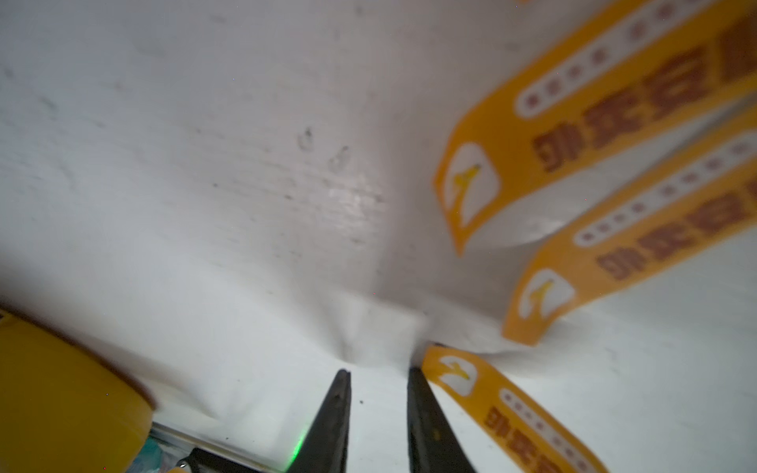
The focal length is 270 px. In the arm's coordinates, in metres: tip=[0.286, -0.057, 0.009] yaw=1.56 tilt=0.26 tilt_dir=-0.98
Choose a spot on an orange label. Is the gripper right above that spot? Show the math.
Orange label: at (690, 204)
Going straight down, the gripper lands at: (378, 372)
Error right in the image ≈ 0.052 m
Error up in the image ≈ 0.075 m
Image right, in the arm's axes = (cos(yaw), sin(yaw)) = (cos(1.56), sin(1.56)) = (0.011, 1.000)
Image up, in the arm's axes = (-sin(yaw), cos(yaw)) = (-1.000, 0.011)
Move = error right × image right + error up × image up = 0.052 × (0.011, 1.000) + 0.075 × (-1.000, 0.011) = (-0.074, 0.053) m
Target = tip + move = (0.286, -0.057) + (-0.074, 0.053) = (0.212, -0.004) m
Distance to move = √((-0.074)² + 0.053²) = 0.091 m
Lined up (within 0.02 m)? 0.091 ≥ 0.02, so no
